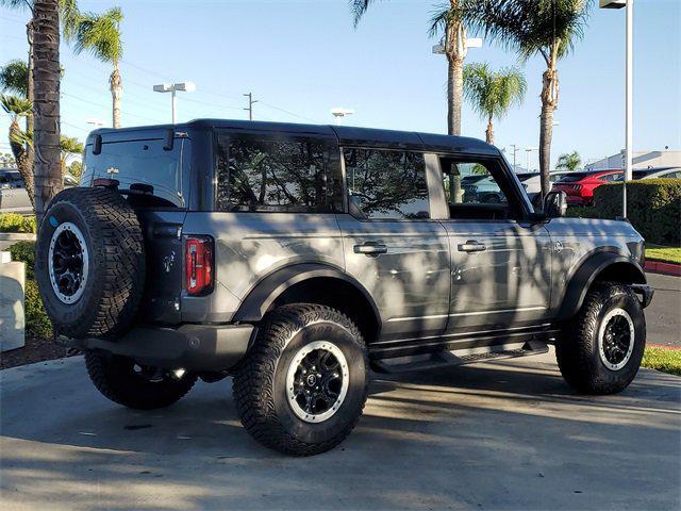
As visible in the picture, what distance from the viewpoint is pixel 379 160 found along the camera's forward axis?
18.1 ft

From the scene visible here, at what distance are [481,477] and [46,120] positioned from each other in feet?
21.3

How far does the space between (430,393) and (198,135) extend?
2.96 metres

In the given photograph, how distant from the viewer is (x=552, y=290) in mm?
6168

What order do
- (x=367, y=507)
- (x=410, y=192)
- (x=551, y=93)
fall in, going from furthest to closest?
1. (x=551, y=93)
2. (x=410, y=192)
3. (x=367, y=507)

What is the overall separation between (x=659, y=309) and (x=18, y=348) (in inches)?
327

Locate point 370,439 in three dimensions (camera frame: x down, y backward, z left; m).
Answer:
(1.20, -5.22, -0.20)

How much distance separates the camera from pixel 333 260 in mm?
4961

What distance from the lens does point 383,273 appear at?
5199mm

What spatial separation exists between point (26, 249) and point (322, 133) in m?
5.31

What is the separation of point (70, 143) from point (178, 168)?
33.6m

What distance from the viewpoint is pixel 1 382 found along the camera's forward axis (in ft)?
22.2

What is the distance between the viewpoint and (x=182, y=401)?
248 inches

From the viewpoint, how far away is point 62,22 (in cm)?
2775

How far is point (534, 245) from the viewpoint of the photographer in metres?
6.03

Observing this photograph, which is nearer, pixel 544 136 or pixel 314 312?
pixel 314 312

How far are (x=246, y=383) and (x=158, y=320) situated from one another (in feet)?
2.07

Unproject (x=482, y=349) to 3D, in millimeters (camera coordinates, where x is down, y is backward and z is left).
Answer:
(699, -5945, -1054)

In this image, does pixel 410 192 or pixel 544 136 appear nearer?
pixel 410 192

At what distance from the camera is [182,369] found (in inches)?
187

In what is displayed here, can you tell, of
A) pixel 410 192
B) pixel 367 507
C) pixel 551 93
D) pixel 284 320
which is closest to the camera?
pixel 367 507

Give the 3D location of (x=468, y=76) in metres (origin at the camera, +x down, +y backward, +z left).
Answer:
(-10.51, -46.94, -7.51)
